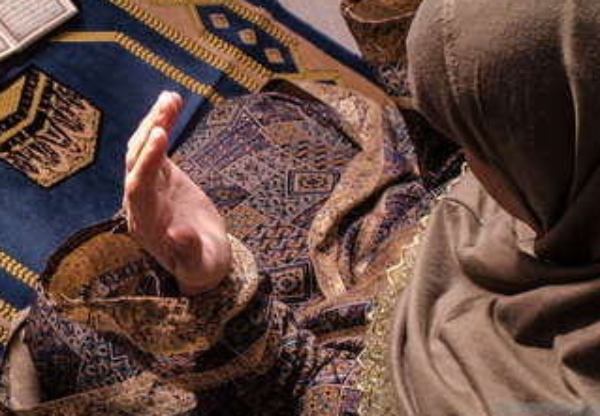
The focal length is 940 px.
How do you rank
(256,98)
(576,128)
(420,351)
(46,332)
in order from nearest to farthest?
(576,128) < (420,351) < (46,332) < (256,98)

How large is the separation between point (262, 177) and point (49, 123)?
52cm

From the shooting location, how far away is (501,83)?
2.83 ft

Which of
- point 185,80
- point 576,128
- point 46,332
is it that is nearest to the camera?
point 576,128

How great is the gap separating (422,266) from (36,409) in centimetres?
65

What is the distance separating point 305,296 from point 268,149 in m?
0.27

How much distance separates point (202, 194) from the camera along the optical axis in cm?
118

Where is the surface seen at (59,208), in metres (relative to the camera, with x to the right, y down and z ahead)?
(-0.44, 0.00, 1.70)

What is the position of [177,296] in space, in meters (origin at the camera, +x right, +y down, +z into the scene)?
(-0.16, 0.11, 1.20)

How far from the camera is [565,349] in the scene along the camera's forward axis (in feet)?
3.09

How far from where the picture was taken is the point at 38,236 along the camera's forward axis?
5.50ft

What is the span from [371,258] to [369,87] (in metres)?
0.72

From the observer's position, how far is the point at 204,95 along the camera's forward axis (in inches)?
74.1

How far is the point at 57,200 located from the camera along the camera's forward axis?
171cm

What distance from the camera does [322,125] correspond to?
1571 millimetres

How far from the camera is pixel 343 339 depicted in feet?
4.14

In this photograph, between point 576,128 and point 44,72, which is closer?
point 576,128

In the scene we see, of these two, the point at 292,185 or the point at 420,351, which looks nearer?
the point at 420,351

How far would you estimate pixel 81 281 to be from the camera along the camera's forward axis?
52.5 inches

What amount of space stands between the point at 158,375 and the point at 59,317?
0.18 m

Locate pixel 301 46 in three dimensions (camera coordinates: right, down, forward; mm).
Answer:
(3, -342, 1992)

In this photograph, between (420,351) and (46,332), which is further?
(46,332)

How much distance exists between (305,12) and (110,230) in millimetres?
903
